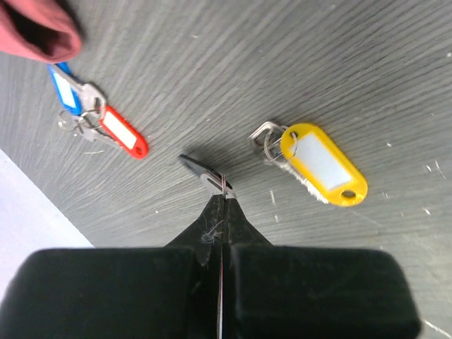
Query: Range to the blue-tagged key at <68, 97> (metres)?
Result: ~0.212 m
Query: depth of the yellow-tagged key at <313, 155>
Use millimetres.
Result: ~124 mm
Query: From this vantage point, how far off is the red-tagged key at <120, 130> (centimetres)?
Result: ~19.9 cm
